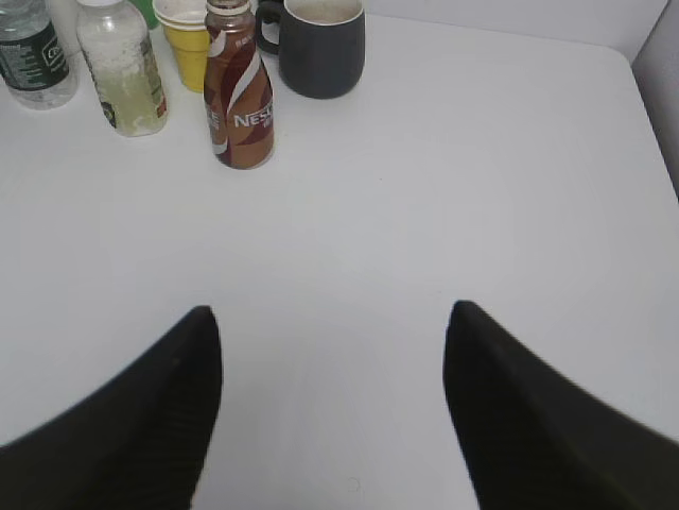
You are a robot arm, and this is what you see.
how far ahead of the gripper tips is the dark grey mug along its axis
(Unit: cm) No need to be exact. Answer in JSON.
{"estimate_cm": 42}
Looking down from my wrist, is the yellow paper cup off to my left? Answer in JSON.
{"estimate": true}
How far to the left or right of where the gripper is pointing is the coffee in cm? No need to be exact. Answer in JSON. Count right as positive.
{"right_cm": -7}
